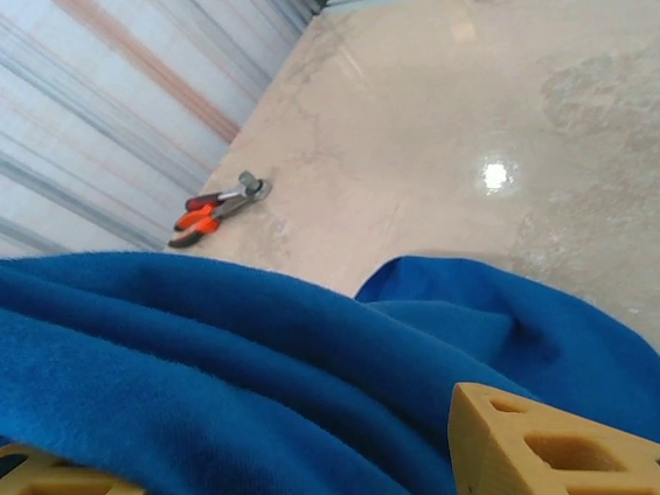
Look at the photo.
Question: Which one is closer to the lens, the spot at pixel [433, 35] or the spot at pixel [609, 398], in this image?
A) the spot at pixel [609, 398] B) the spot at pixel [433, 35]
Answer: A) the spot at pixel [609, 398]

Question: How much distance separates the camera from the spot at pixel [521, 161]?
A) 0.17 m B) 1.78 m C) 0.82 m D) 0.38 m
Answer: D) 0.38 m

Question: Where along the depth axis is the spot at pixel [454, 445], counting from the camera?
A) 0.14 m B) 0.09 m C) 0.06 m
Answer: B) 0.09 m

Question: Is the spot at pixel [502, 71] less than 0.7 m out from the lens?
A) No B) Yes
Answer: B) Yes

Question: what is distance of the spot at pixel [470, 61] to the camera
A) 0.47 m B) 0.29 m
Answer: A) 0.47 m

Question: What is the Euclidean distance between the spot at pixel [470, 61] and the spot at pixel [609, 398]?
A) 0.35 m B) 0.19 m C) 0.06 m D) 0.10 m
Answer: A) 0.35 m

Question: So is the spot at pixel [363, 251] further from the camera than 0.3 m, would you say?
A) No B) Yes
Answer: B) Yes

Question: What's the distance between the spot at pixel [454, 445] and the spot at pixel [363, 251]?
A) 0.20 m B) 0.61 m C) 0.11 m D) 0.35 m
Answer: D) 0.35 m

